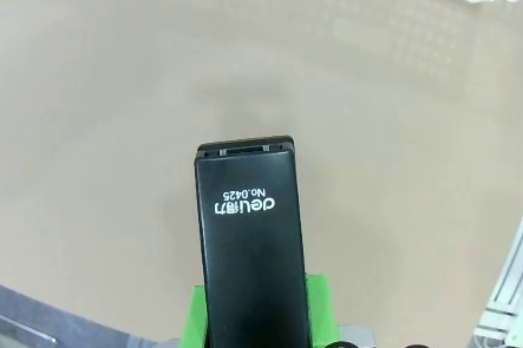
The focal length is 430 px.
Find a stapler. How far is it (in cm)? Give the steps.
Pixel: (250, 300)
Edge pixels: (206, 302), (306, 294)
Size in the image = sqrt((306 - 206)**2 + (302 - 294)**2) = 100 px
Real size ~ 2.8 cm
Distance = focal length * real size / size in the image = 430 * 2.8 / 100 = 12.0 cm
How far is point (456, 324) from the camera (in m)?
0.404
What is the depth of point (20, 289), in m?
0.447
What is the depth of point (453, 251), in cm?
38.8
